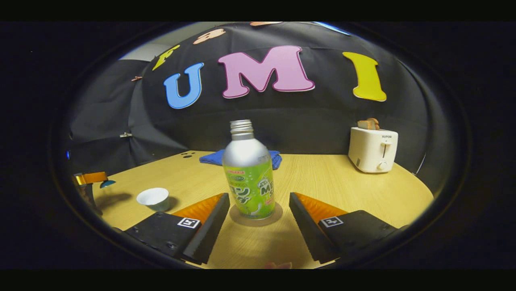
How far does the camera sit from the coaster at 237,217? That's 186 mm.
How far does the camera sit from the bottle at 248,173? That's 141 mm.
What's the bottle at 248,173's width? 61 mm, roughly.
